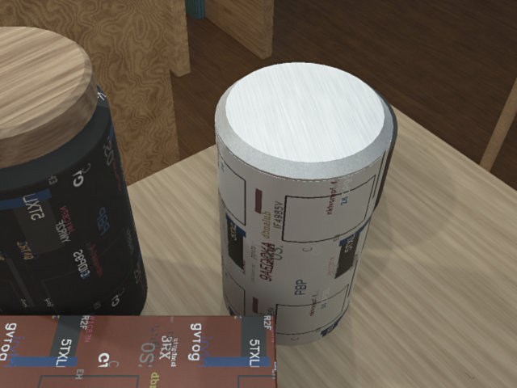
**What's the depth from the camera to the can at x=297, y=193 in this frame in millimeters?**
About 190 millimeters from the camera.

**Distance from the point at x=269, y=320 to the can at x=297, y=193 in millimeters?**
I'd say 62 millimeters.

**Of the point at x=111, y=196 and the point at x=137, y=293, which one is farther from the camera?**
The farther one is the point at x=137, y=293.

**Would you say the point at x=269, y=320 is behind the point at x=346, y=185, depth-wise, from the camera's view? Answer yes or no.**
Yes

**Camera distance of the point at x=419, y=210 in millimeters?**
Maybe 335 millimeters.

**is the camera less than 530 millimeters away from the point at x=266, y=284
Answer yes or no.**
Yes

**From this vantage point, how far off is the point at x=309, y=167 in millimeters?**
Looks like 185 millimeters.

